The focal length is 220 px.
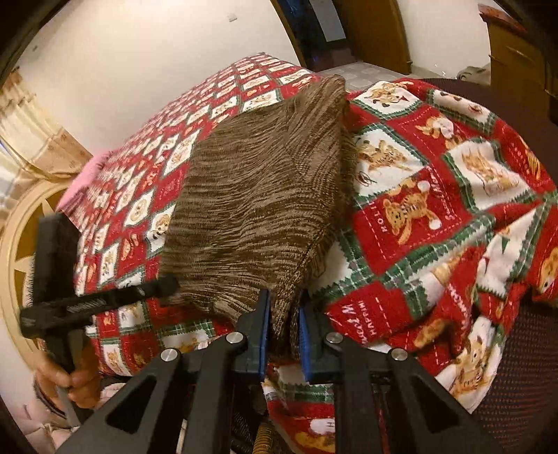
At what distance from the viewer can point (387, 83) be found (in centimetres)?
21.6

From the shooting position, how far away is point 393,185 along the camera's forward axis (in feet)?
0.488

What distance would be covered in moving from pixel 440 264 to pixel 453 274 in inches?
0.46

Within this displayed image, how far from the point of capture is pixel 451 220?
4.68 inches

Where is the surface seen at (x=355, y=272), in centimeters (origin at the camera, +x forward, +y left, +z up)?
(12.7, -4.6, -2.0)

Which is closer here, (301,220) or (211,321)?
(301,220)

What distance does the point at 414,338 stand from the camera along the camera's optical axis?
89 mm

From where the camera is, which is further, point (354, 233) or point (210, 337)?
point (210, 337)

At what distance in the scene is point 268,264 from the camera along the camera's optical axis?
129 mm

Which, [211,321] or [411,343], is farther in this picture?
[211,321]

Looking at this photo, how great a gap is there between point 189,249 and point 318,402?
0.168 m

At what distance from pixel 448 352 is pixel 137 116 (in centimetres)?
256.4

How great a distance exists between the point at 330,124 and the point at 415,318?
5.81 inches

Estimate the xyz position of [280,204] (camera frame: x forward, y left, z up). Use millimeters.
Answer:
(141, 1, 23)

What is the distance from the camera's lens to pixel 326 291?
123 millimetres

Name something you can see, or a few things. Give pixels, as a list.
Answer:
- doorway (314, 31)

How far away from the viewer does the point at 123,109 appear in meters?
1.448

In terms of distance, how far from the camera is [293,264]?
11.7 cm
